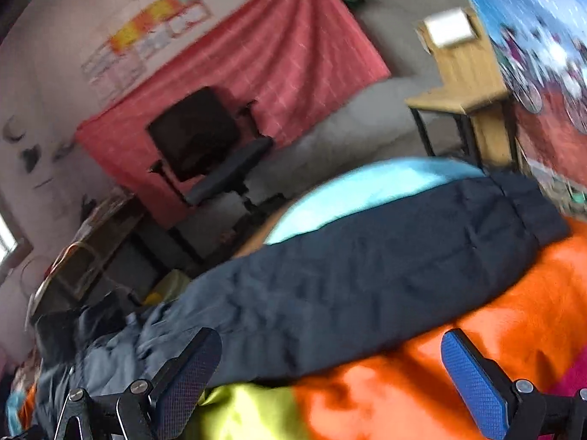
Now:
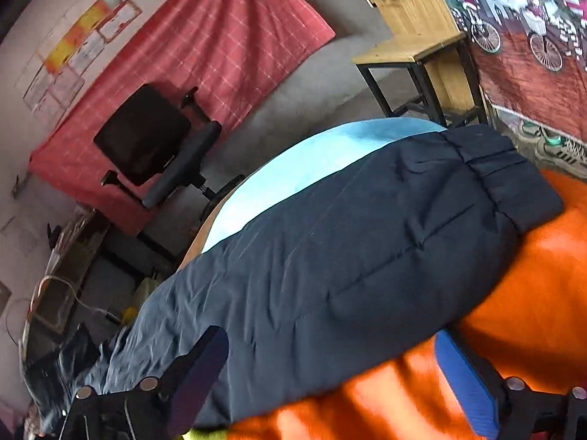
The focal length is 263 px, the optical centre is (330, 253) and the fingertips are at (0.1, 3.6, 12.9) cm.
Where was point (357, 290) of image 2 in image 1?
[430, 270]
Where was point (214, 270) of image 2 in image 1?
[286, 257]
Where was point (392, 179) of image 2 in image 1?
[454, 202]
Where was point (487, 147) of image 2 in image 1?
[520, 187]
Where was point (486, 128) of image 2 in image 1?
[522, 176]
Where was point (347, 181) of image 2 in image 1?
[418, 201]
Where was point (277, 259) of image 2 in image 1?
[359, 249]
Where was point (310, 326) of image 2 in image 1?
[393, 293]
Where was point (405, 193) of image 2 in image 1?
[463, 212]
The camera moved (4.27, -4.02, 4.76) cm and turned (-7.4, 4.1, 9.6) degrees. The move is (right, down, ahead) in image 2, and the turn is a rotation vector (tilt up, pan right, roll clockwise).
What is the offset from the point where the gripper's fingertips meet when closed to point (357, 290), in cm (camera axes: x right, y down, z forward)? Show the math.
In image 1: (430, 270)
Lens distortion: small
Corrected for the turn = (430, 270) rotated by (7.4, -4.1, -9.6) degrees = (408, 221)
Shift in y = 221 - 290 = -69 px
Pixels from centre = 221 - 253 = -32 px
Depth = (focal length * move down - pixels from centre * move ahead) / shift = (263 * (-4.02) - (-32) * 4.76) / (-69) = (-1057.26 - (-152.32)) / (-69) = -904.94 / (-69) = 13.1 cm
Right of the camera = (x - centre x) * depth / focal length = (357 - 330) * 13.1 / 263 = 1.3 cm
Down from the camera = (y - centre y) * depth / focal length = (290 - 253) * 13.1 / 263 = 1.8 cm
From the fingertips = (right, down, depth) - fingertips = (1.3, 1.8, 13.1) - (0.1, 3.6, 12.9) = (1.2, -1.8, 0.2) cm
Is that point where the fingertips would close? maybe
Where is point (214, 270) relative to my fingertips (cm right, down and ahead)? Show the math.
In image 1: (286, 257)
Lens distortion: too large to triangulate
Estimated depth: about 23.2 cm
Right of the camera: about -11.0 cm
Down from the camera: about 1.6 cm
From the fingertips = (right, down, depth) - fingertips = (-11.0, 1.6, 23.2) - (0.1, 3.6, 12.9) = (-11.1, -2.0, 10.3) cm
Is that point where the fingertips would close? no
